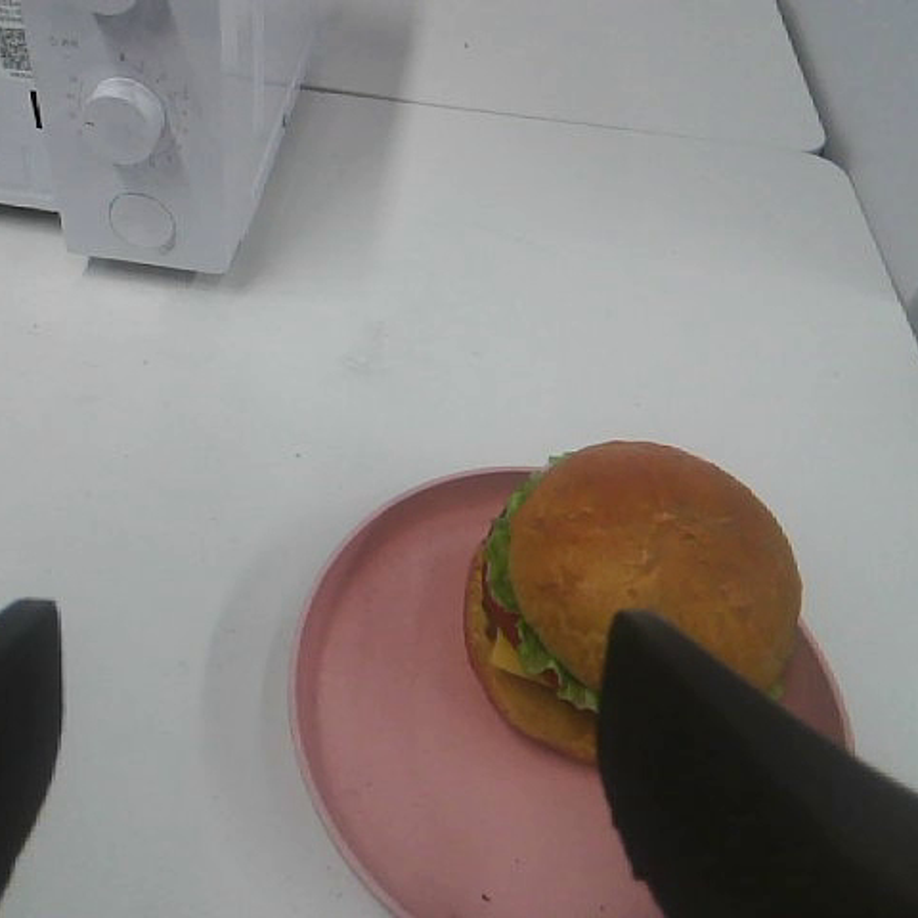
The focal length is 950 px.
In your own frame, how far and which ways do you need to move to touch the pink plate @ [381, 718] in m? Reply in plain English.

Seen from the gripper's frame, the fingertips reach the pink plate @ [381, 718] by moving 0.019 m right, 0.160 m down and 0.197 m forward.

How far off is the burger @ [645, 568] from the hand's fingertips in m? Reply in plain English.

Measured at the fingertips, my distance to the burger @ [645, 568] is 0.191 m.

